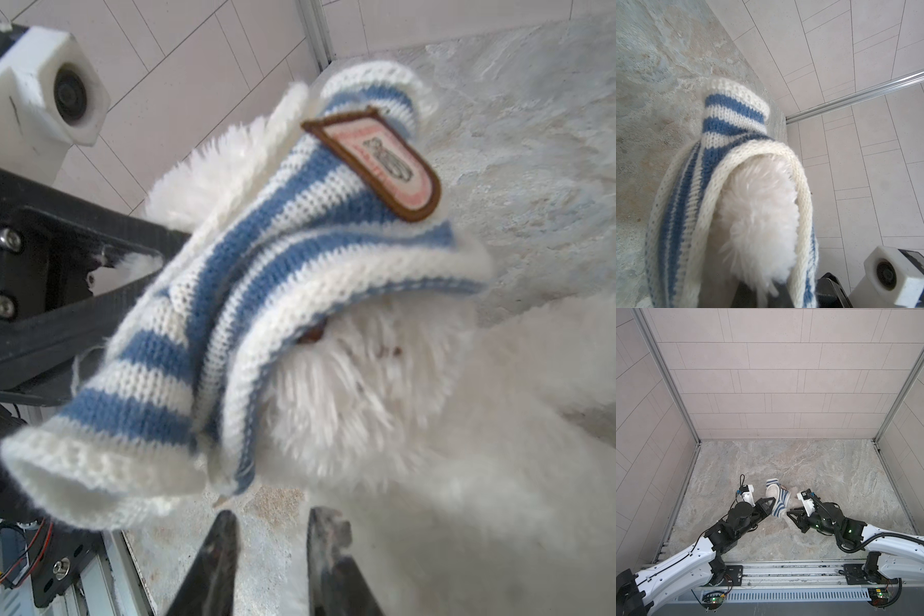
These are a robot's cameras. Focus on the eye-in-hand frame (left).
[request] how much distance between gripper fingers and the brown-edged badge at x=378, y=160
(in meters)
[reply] Estimated at 0.092 m.
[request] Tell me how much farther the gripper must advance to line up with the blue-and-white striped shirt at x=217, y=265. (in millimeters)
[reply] Close to 11 mm.
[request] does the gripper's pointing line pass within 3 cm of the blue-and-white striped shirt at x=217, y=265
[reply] No.
